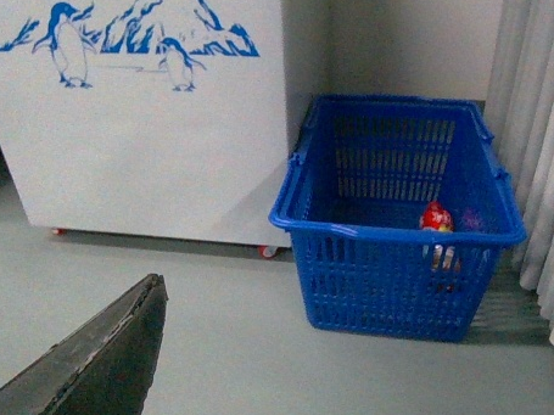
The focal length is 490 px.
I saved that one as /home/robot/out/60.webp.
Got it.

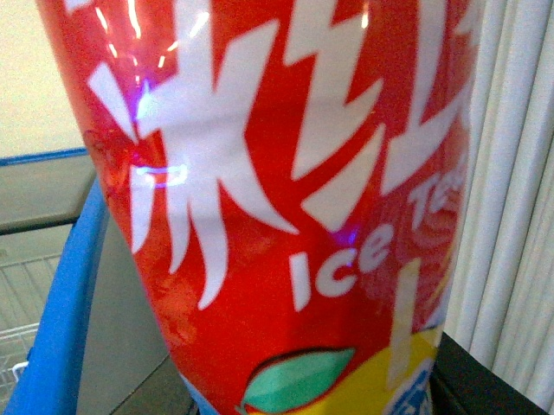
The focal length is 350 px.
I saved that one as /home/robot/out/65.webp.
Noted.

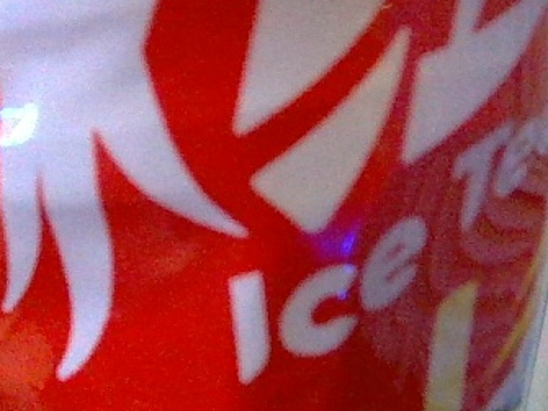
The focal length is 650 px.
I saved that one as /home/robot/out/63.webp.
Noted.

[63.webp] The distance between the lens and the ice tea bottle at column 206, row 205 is 54 mm.
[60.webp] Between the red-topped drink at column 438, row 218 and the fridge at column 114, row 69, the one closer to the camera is the fridge.
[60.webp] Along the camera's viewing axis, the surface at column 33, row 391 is 73 mm out.
